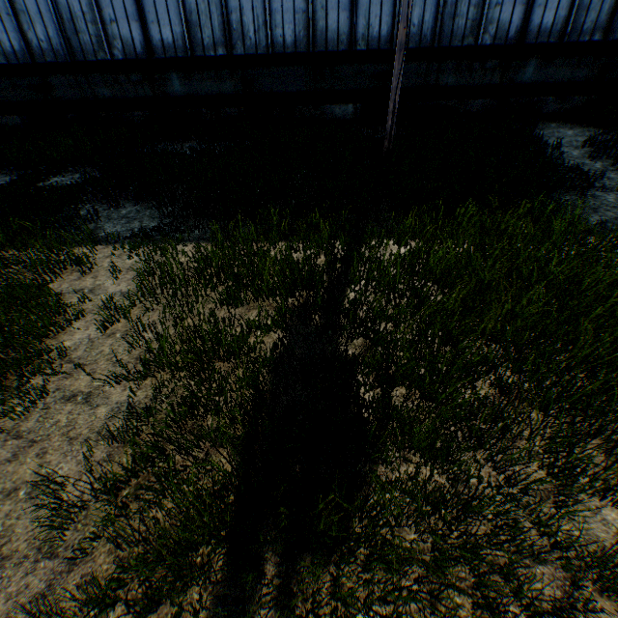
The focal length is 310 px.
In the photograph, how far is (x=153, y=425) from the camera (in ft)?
9.93

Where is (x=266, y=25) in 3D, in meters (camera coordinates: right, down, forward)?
(-1.48, -9.74, 10.62)

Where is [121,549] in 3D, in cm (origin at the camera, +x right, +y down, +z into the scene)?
(-159, 204, 261)

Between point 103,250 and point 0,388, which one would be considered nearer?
point 0,388

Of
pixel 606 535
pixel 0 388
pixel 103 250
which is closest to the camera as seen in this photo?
pixel 606 535

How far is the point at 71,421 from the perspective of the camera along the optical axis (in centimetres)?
347

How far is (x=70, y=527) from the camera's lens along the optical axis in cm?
274

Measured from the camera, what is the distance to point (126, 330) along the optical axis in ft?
14.6

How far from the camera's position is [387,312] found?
4.21 metres

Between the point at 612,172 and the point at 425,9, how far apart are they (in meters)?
7.95

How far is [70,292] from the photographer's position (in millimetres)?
5133

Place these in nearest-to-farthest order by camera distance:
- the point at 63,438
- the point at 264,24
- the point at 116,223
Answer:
1. the point at 63,438
2. the point at 116,223
3. the point at 264,24

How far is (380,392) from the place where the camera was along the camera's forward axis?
3.61 metres

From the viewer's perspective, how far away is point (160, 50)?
11016mm

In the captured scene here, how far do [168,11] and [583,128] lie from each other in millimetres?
14840

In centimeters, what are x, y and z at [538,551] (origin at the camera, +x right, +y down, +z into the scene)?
(170, 181, 230)

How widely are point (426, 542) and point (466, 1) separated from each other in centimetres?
1494

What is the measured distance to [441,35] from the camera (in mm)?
10656

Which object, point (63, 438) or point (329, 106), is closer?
point (63, 438)

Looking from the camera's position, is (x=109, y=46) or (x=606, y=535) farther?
(x=109, y=46)

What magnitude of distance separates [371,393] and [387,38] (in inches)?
502

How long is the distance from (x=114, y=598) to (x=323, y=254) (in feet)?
15.7

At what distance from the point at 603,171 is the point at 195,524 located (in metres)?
11.5
